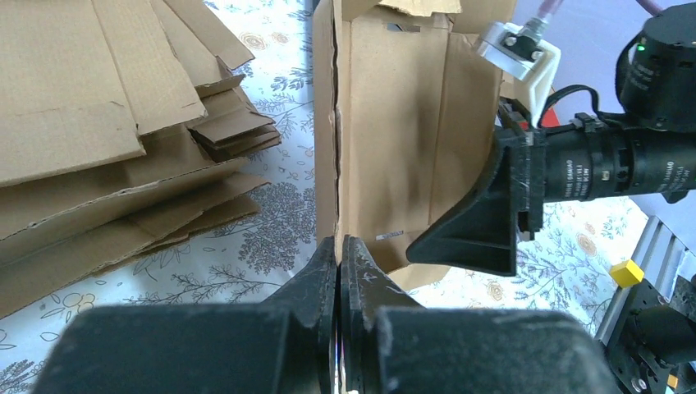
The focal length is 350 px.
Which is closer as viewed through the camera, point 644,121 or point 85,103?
point 644,121

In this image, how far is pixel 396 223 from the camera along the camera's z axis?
324 mm

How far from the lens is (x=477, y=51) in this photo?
0.793 ft

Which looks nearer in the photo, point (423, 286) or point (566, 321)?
point (566, 321)

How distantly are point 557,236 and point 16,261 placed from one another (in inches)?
21.73

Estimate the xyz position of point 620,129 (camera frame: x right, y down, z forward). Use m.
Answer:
(0.184, -0.049, 0.237)

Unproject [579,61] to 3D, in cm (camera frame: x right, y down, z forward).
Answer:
(41.8, -25.4, 63.4)

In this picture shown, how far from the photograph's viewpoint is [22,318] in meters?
0.209

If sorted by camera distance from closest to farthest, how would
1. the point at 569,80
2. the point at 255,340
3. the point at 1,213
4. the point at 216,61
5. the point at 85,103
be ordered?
the point at 255,340
the point at 1,213
the point at 85,103
the point at 216,61
the point at 569,80

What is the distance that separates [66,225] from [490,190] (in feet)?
0.809

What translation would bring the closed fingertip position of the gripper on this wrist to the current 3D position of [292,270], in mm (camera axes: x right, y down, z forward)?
(-46, 40, 147)

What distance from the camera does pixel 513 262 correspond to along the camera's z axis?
0.240 metres

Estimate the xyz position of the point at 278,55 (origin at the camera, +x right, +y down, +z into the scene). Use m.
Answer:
(-0.089, -0.182, 0.439)

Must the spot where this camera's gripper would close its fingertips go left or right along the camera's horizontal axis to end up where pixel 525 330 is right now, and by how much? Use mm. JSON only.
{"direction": "right", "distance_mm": 18}

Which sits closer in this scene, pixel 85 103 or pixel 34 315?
pixel 34 315

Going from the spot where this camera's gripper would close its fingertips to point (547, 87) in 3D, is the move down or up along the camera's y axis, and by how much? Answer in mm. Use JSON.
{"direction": "up", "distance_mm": 92}

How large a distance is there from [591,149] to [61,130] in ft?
1.097

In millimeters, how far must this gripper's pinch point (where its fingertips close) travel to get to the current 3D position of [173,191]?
139

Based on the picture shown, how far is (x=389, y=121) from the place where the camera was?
0.961 feet

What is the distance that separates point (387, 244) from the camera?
0.320 metres

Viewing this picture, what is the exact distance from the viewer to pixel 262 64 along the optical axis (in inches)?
16.46

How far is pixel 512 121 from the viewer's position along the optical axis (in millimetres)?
230

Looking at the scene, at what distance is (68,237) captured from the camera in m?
0.210

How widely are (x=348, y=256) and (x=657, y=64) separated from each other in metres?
0.214

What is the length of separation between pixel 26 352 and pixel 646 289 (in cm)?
65.8

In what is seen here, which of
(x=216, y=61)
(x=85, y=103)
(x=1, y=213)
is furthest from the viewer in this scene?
(x=216, y=61)

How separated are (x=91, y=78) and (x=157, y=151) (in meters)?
0.072
